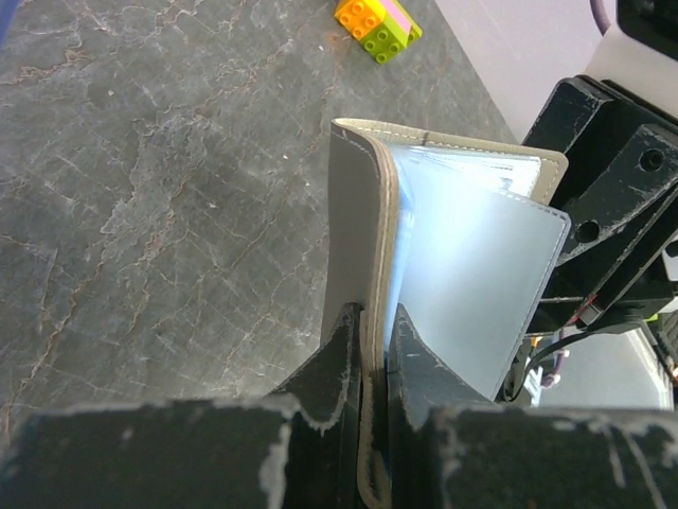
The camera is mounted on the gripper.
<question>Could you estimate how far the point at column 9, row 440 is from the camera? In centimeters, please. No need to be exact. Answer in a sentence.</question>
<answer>The estimated depth of the point at column 9, row 440 from the camera is 18 cm.</answer>
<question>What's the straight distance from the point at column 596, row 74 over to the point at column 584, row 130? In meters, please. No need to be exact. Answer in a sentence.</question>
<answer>The direct distance between the point at column 596, row 74 and the point at column 584, row 130 works out to 0.03 m.</answer>
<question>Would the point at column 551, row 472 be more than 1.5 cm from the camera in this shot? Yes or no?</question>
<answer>Yes.</answer>
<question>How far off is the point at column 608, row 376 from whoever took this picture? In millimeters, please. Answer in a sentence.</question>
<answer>The distance from the camera to the point at column 608, row 376 is 620 mm.</answer>
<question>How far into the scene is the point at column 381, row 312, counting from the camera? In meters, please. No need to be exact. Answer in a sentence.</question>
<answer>Measured from the camera, the point at column 381, row 312 is 0.11 m away.</answer>
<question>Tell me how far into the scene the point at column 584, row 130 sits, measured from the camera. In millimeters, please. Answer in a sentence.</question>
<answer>Along the camera's viewing axis, the point at column 584, row 130 is 171 mm out.</answer>
